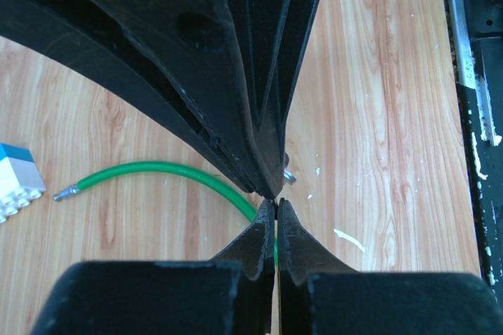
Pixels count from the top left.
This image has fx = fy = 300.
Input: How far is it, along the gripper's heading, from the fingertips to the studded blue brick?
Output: Still 5.3 inches.
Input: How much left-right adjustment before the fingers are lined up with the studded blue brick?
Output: 11.6 inches left, approximately.
